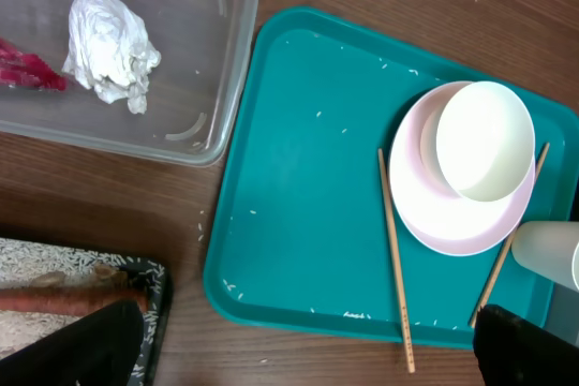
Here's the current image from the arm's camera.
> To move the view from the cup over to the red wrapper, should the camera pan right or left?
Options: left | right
left
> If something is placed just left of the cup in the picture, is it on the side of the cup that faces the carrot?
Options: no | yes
yes
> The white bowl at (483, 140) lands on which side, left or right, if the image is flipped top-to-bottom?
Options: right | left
right
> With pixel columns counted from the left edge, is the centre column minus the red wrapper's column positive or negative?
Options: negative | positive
positive
